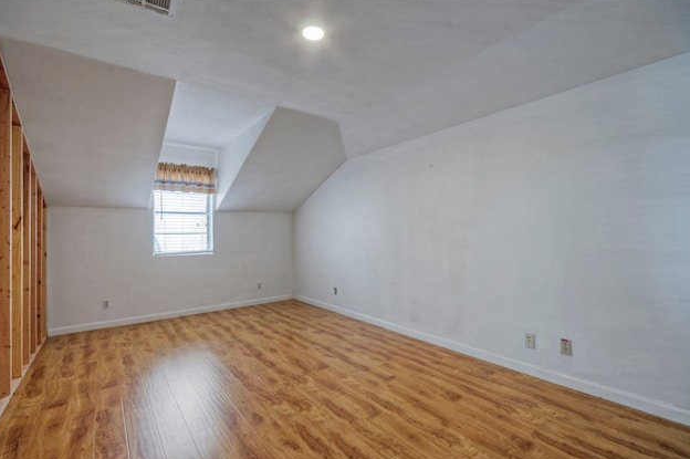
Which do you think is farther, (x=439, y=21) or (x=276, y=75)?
(x=276, y=75)

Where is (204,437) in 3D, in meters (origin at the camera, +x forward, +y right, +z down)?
(2.01, -0.85, 1.25)

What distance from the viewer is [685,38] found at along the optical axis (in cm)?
203

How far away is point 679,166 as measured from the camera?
84.4 inches

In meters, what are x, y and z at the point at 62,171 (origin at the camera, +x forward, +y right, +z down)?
(3.50, -2.96, -0.60)

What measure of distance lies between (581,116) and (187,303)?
206 inches

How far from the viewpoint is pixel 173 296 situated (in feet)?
16.0

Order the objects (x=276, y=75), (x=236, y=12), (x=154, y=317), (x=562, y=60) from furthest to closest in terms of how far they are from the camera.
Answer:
1. (x=154, y=317)
2. (x=276, y=75)
3. (x=562, y=60)
4. (x=236, y=12)

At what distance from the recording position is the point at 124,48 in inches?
92.1

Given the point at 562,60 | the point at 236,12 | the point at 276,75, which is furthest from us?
the point at 276,75

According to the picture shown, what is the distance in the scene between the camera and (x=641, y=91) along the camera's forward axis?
2284 millimetres

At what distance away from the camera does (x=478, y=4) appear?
191cm

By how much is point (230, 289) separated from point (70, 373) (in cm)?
257

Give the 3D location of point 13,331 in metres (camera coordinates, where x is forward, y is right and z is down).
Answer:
(2.68, -2.66, 0.82)

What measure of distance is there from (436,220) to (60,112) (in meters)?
3.59

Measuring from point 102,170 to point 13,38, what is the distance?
1.70 m

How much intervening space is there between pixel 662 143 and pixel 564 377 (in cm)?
182

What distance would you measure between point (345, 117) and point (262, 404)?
3023 millimetres

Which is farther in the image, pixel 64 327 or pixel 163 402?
pixel 64 327

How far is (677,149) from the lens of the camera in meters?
2.15

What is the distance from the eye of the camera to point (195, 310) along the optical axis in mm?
5073

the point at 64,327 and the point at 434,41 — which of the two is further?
the point at 64,327

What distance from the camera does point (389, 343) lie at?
3.69 meters
